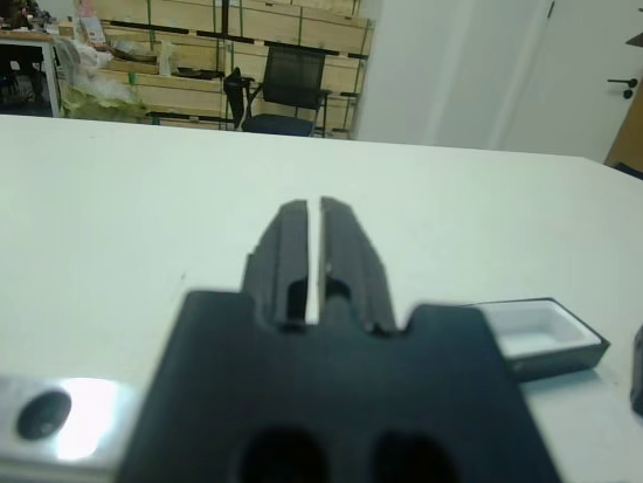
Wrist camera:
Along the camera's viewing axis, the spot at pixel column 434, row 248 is 334 millimeters out.
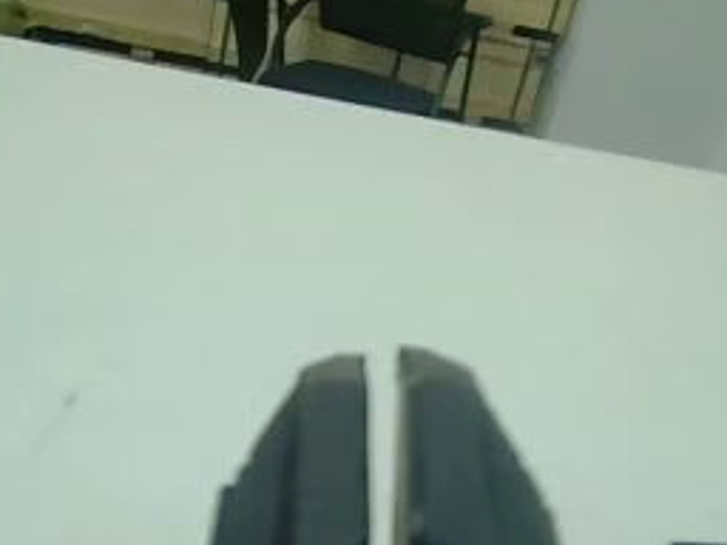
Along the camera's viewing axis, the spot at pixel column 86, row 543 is 199 millimeters out.
